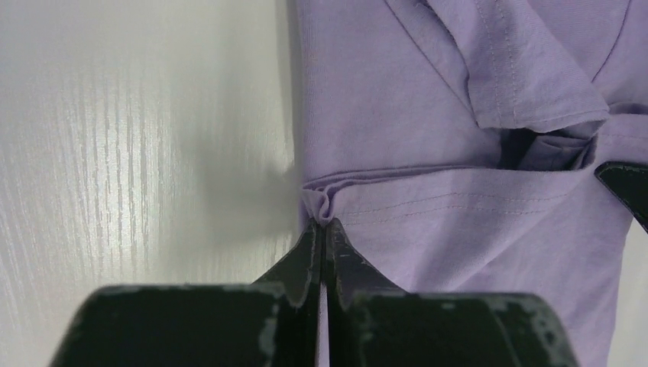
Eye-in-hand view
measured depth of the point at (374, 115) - 144 millimetres
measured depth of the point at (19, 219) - 115 millimetres
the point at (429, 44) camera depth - 139 millimetres
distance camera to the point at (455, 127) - 157 millimetres
